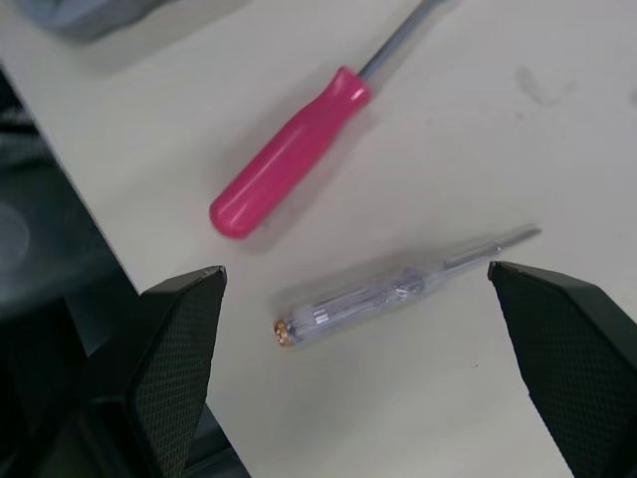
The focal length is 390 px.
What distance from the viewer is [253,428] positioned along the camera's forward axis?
18.9 cm

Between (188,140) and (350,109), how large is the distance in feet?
0.257

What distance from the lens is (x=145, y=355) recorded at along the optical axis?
0.060 meters

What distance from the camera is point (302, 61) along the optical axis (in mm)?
184

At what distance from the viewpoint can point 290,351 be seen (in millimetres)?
188

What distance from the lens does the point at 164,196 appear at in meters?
0.187

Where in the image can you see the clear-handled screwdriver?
[395,295]

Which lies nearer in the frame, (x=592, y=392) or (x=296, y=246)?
(x=592, y=392)

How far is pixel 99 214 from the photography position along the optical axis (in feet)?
0.618

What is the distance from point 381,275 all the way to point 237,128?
0.098 m

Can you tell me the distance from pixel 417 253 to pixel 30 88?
7.84 inches

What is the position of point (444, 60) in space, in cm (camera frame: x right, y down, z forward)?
(5.9, -8.6, 18.4)

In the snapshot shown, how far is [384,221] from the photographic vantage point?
18.6 cm

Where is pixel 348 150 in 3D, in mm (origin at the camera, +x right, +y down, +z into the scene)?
(13, -43, 185)

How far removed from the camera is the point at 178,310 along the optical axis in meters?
0.071

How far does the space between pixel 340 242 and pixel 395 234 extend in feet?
0.086

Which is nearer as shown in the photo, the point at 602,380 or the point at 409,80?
the point at 602,380
